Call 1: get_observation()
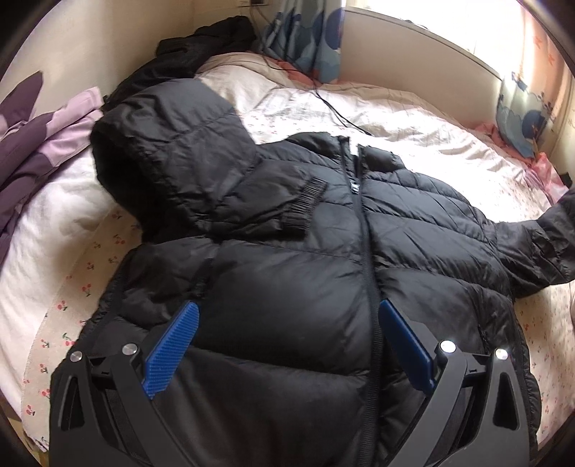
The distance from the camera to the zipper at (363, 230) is 25 centimetres.
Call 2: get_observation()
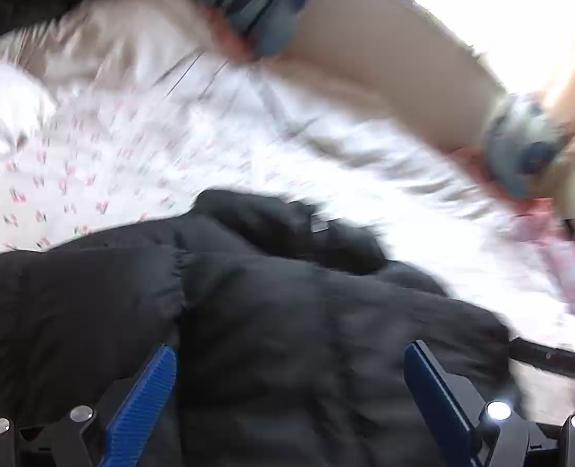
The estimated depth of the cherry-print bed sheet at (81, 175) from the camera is 29 centimetres.
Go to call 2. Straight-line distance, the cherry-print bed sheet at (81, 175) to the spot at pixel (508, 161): 139 centimetres.
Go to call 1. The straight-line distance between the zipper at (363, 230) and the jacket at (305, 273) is 11 centimetres.
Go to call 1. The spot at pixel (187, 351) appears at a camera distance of 13 centimetres.
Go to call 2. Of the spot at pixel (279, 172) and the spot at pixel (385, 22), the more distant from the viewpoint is the spot at pixel (385, 22).
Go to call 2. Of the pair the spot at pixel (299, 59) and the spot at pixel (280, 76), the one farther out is the spot at pixel (299, 59).
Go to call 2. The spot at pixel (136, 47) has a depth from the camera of 43 centimetres.
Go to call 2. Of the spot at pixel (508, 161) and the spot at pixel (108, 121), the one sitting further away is the spot at pixel (508, 161).
